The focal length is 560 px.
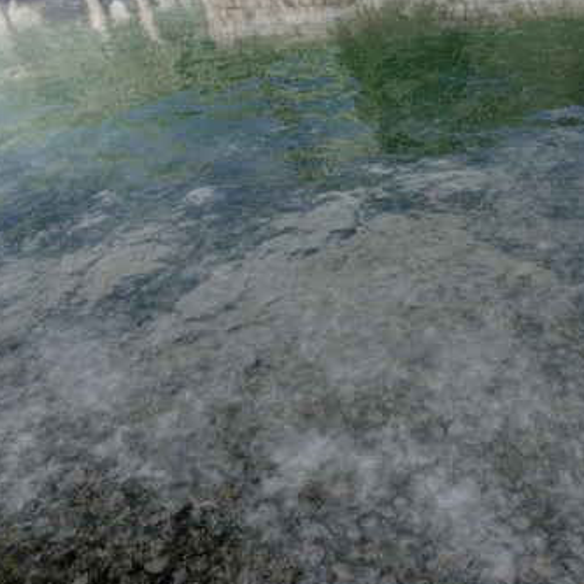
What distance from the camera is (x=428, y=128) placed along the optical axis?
476 inches

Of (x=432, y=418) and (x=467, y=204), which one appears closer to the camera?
(x=432, y=418)

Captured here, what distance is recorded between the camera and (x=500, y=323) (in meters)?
7.60

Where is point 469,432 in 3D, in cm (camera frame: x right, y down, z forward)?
(207, 162, 629)

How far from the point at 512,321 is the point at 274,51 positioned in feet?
41.4

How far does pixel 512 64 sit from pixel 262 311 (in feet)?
31.3

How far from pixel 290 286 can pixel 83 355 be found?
10.7 ft

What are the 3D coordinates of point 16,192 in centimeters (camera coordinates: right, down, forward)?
(-615, -234, 1403)

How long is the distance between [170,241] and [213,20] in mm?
9580

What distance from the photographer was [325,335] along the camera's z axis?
324 inches

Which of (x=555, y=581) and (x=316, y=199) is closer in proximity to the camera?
(x=555, y=581)

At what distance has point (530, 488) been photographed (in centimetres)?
561

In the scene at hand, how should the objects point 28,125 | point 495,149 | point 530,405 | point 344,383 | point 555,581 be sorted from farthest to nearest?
1. point 28,125
2. point 495,149
3. point 344,383
4. point 530,405
5. point 555,581

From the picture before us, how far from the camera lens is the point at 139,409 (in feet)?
25.9

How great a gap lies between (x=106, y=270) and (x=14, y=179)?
213 inches

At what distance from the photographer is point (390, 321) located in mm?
8143

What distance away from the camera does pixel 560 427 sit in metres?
6.11

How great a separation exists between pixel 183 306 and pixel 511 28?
11.9 metres

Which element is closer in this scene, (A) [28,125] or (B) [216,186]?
(B) [216,186]

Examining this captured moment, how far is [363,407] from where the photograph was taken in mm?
7010

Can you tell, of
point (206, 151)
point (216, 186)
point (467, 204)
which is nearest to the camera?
point (467, 204)

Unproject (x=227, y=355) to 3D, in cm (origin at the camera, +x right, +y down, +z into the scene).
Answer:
(-86, 89, 839)

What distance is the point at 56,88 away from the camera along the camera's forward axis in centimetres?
1857
